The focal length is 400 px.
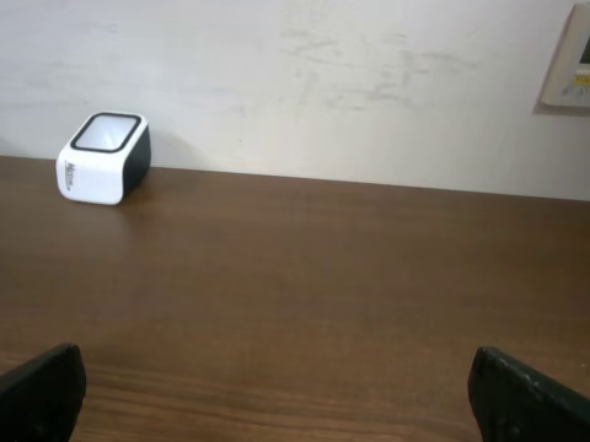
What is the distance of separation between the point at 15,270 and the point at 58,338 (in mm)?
118

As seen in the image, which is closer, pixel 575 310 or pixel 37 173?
pixel 575 310

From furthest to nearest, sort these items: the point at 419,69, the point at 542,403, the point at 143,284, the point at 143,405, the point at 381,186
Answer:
the point at 381,186 → the point at 419,69 → the point at 143,284 → the point at 143,405 → the point at 542,403

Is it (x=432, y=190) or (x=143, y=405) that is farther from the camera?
(x=432, y=190)

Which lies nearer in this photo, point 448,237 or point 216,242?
point 216,242

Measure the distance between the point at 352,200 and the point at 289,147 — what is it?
0.419 ft

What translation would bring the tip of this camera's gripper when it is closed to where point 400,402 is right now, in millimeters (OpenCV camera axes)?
(81, 97, 197)

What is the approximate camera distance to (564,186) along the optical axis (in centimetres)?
63.5

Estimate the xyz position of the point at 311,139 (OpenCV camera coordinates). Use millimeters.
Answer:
(25, -124, 606)

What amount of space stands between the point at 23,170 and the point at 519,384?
68.9 centimetres

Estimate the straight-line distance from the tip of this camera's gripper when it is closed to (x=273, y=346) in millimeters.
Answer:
241

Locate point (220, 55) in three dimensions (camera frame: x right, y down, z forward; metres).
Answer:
(-0.104, -0.230, 0.548)

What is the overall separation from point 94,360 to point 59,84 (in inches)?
18.09

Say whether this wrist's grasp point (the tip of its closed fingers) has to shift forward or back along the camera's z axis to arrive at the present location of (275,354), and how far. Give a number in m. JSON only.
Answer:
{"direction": "forward", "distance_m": 0.224}

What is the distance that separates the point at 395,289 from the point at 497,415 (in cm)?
32.7

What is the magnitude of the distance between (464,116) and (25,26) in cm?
63.4

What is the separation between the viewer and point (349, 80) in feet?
1.843

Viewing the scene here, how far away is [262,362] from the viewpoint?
310 millimetres

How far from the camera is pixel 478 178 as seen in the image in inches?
24.88

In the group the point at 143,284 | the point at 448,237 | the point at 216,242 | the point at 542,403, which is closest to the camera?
the point at 542,403

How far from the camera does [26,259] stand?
397 mm

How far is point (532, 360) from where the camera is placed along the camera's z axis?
1.114ft

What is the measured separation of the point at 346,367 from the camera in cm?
31.4

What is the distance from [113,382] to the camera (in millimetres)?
281

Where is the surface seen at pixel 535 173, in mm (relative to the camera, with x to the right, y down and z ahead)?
(368, -73, 625)

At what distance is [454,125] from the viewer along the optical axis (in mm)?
591

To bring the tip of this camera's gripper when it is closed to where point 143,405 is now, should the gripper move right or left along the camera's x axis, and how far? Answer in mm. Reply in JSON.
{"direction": "left", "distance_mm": 99}
